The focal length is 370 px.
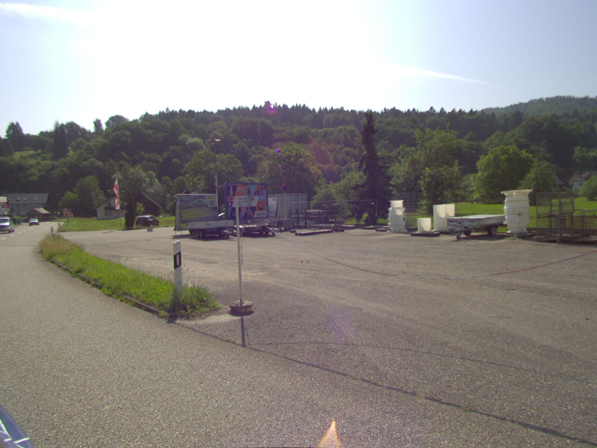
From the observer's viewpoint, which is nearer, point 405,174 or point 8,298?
point 8,298

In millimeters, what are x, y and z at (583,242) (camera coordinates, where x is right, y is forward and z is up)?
(10670, 14284, -667)

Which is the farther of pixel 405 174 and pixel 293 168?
pixel 293 168

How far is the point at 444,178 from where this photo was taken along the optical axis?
35280 millimetres

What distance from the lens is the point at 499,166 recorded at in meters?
79.8

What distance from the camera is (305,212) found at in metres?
34.4

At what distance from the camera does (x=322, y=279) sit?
8940 mm

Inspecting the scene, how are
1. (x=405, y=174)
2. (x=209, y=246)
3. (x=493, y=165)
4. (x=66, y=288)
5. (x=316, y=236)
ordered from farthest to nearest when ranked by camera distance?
(x=493, y=165), (x=405, y=174), (x=316, y=236), (x=209, y=246), (x=66, y=288)

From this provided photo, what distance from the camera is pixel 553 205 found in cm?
1567

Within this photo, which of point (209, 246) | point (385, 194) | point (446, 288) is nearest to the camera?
point (446, 288)

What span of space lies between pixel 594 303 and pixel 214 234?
2013 cm

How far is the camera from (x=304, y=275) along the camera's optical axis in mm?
9554

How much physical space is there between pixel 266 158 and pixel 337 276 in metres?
62.1

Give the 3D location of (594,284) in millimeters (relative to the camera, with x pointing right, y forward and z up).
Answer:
(5671, 7316, -1127)

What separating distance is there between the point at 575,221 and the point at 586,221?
3.88ft

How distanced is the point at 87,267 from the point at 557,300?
40.0 ft

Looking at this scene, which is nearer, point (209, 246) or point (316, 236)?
point (209, 246)

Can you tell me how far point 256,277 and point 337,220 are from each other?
20.7 metres

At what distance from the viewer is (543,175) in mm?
67452

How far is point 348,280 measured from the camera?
8.59 meters

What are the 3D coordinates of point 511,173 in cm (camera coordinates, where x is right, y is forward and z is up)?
(4473, 7966, 1025)

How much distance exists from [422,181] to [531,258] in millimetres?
34211

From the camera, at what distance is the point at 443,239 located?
57.8ft
